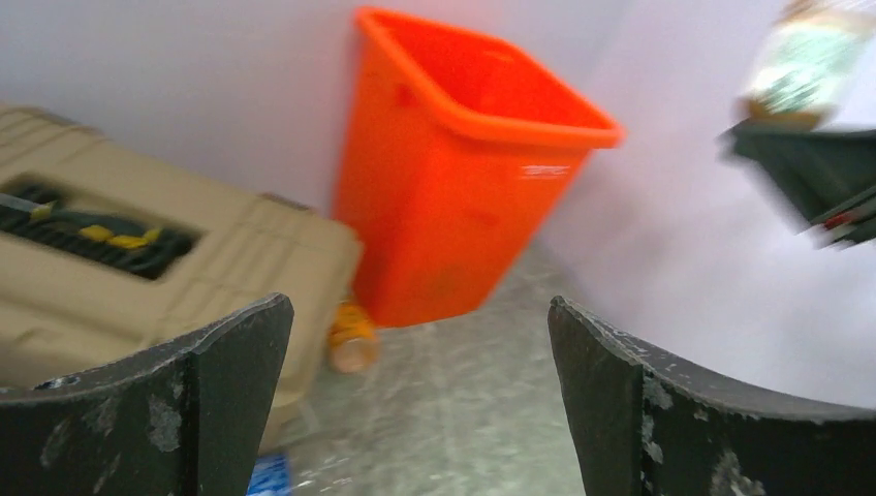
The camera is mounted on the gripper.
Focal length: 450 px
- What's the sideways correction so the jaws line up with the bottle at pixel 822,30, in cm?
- right: 24.1 cm
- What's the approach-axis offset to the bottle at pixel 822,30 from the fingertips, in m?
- 0.197 m
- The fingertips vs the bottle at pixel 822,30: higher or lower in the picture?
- lower
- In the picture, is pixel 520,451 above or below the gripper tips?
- below
